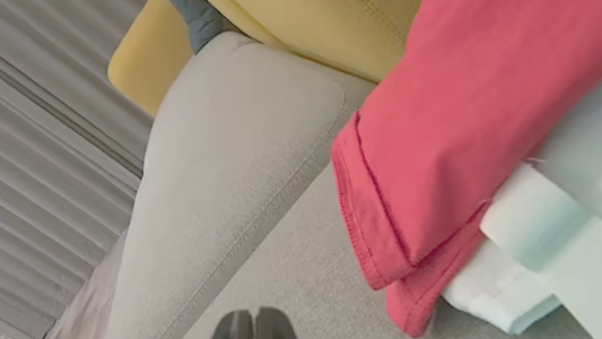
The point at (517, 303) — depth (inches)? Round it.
7 inches
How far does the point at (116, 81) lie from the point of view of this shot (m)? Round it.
2.93 metres
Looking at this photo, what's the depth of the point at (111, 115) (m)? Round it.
3.79 metres
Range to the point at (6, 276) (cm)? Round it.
390 centimetres
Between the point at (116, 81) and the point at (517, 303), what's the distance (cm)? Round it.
297 centimetres
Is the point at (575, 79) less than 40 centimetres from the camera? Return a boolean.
true
